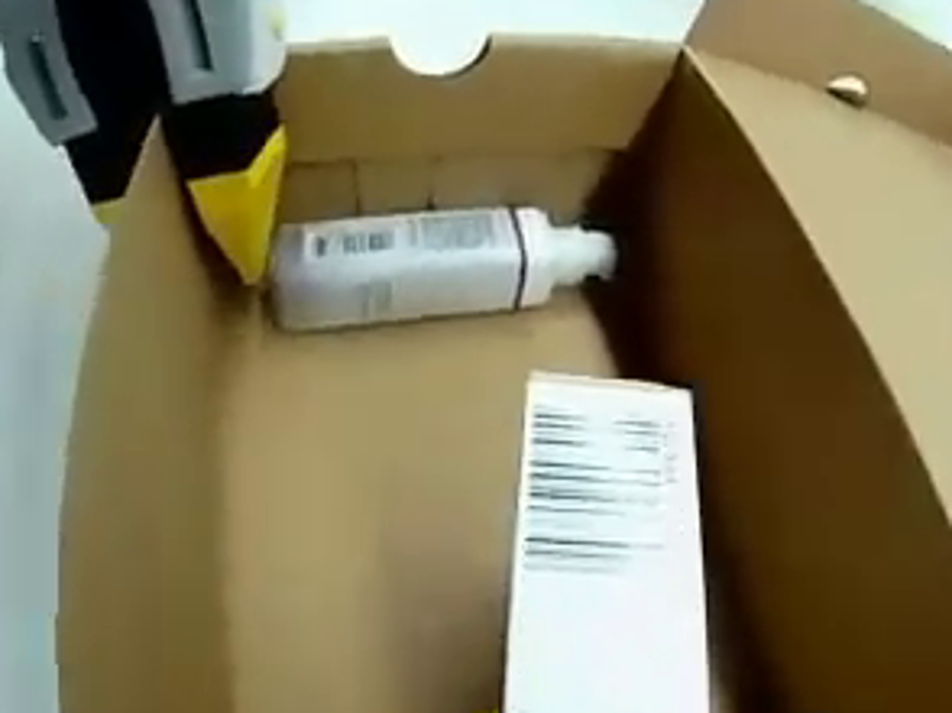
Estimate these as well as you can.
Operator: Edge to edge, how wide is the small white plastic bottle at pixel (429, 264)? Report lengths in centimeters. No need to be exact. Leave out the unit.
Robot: 3
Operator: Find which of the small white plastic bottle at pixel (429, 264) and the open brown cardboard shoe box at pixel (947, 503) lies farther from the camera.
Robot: small white plastic bottle
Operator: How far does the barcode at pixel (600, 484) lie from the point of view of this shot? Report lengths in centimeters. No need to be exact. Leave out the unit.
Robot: 10
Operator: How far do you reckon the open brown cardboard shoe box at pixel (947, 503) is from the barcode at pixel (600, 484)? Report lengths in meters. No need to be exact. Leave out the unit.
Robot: 0.07
